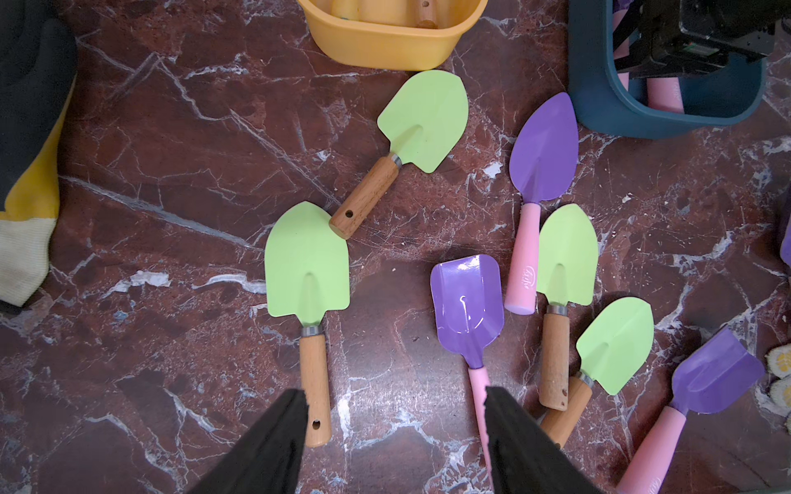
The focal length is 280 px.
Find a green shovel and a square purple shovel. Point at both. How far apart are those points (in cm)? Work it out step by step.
Green shovel: pixel (306, 261), depth ~ 25.8 cm
Square purple shovel: pixel (466, 295), depth ~ 26.2 cm
Gap in the image plane ~ 15.3 cm
Depth gap = 26.2 - 25.8 = 0.4 cm
Straight-line distance = sqrt(gap in the image plane**2 + depth gap**2) = sqrt(15.3**2 + 0.4**2) = 15.3 cm
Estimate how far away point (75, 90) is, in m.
0.242
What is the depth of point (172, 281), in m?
0.246
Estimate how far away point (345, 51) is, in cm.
24.6
